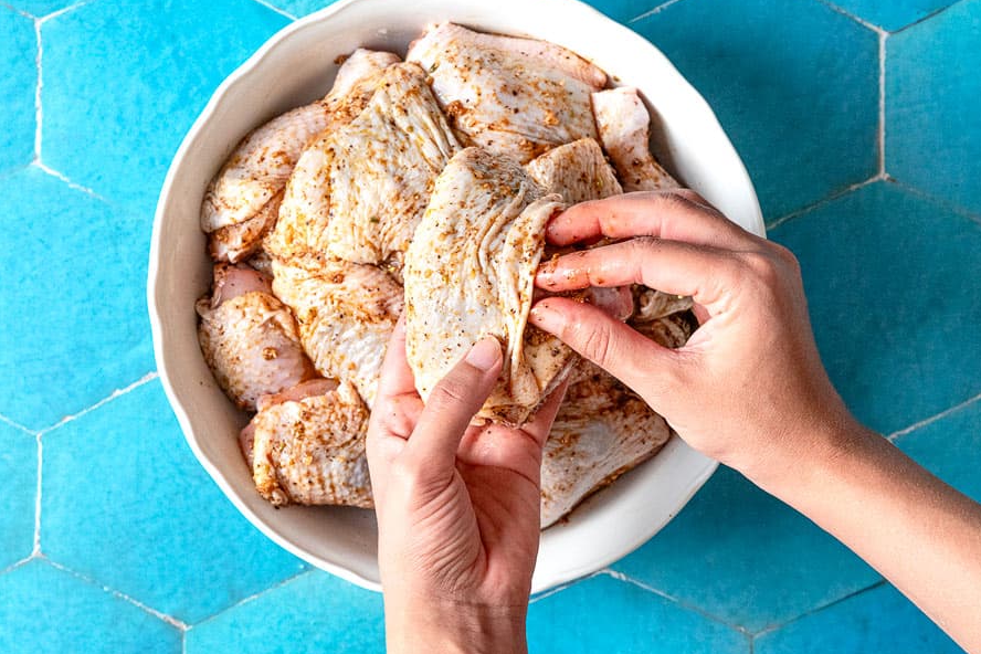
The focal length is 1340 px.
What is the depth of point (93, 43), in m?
0.778
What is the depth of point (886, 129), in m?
0.768
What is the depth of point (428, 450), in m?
0.577
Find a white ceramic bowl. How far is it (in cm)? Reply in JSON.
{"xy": [302, 83], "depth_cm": 71.0}
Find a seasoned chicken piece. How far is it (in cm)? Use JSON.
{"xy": [481, 281], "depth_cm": 59.7}
